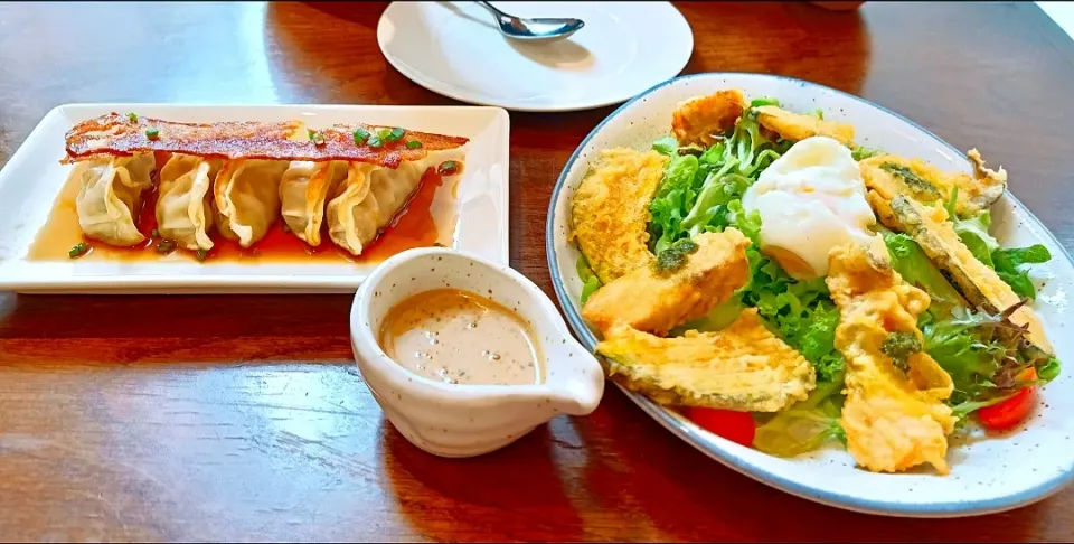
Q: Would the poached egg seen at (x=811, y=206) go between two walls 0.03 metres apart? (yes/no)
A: no
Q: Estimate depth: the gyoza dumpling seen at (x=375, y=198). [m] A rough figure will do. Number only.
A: 0.48
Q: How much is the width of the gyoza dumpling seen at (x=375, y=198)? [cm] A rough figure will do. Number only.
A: 3
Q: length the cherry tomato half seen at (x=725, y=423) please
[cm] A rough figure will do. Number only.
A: 3
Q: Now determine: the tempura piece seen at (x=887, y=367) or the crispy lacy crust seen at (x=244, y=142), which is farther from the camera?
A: crispy lacy crust
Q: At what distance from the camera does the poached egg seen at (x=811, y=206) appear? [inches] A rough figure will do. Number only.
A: 17
